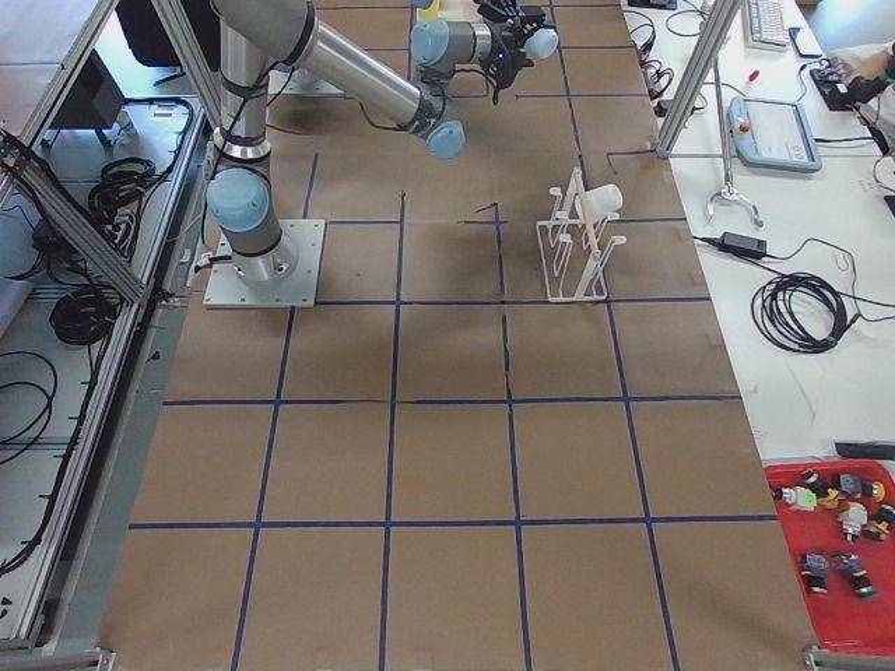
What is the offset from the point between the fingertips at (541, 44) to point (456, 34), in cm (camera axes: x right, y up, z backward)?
-19.2, -7.0, 16.2
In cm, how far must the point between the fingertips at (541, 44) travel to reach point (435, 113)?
37.2
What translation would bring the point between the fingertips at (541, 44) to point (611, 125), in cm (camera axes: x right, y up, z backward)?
25.9, -5.2, -32.5
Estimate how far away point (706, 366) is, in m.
1.088
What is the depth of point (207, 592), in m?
0.891
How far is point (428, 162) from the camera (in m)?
1.400
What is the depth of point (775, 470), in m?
1.031
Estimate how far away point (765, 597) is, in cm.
87.5
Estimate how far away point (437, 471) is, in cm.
99.1
